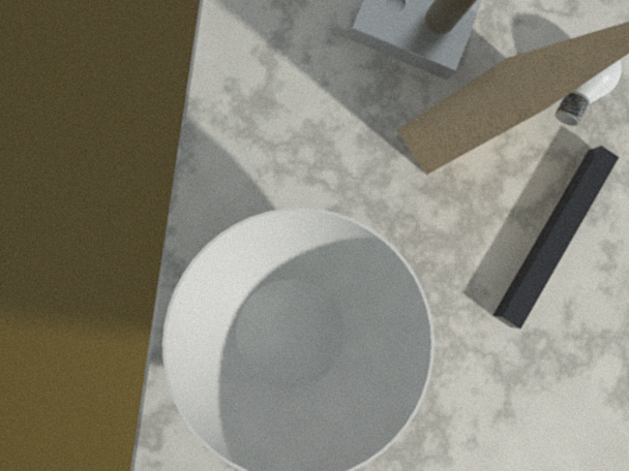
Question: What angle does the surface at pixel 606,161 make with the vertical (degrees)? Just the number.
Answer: 90

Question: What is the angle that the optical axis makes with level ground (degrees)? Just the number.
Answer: 83

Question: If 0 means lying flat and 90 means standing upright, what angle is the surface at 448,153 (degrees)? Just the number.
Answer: 90

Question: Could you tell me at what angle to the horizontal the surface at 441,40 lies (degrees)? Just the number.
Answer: 0

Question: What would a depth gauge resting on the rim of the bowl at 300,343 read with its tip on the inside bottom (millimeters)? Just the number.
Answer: 57

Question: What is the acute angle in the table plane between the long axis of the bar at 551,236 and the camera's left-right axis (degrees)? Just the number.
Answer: 58

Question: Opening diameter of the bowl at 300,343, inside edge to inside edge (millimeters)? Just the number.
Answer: 118

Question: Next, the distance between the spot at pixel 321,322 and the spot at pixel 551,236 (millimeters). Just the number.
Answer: 133

